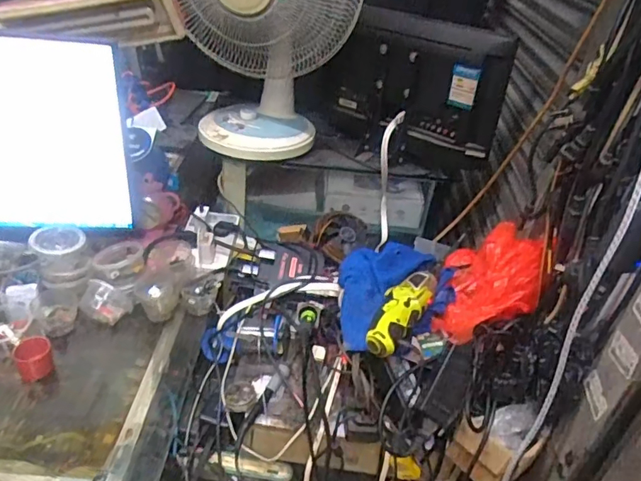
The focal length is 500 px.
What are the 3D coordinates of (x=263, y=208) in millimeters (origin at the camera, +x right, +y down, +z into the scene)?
(-148, -84, 1308)

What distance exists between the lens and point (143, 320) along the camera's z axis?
0.878m

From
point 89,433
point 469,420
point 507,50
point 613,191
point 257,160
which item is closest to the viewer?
point 613,191

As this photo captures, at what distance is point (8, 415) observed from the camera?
0.739 meters

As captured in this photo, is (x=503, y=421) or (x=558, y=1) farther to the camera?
(x=558, y=1)

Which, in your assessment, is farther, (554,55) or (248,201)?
(248,201)

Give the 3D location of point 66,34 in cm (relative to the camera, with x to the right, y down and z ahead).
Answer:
(-36.6, -29.7, 72.6)

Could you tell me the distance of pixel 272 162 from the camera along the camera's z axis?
3.923 feet

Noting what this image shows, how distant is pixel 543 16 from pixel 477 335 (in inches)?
32.12

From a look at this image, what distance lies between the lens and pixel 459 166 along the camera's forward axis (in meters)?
1.203

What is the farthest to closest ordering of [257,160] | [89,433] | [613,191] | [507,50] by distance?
[257,160]
[507,50]
[89,433]
[613,191]

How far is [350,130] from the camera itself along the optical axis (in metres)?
1.365

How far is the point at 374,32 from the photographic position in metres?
1.186

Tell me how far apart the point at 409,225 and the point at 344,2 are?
55.5cm

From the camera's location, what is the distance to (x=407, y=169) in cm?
124.6

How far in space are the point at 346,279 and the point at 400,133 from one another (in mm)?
521

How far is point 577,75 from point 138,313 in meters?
0.848

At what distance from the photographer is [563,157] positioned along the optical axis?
0.592 metres

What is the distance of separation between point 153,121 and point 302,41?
38.6 cm

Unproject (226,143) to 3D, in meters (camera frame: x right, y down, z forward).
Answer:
(-0.220, -0.226, 1.177)

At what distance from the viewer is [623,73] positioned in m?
0.509

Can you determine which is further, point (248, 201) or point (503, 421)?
point (248, 201)

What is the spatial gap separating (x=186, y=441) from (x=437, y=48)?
0.927 meters
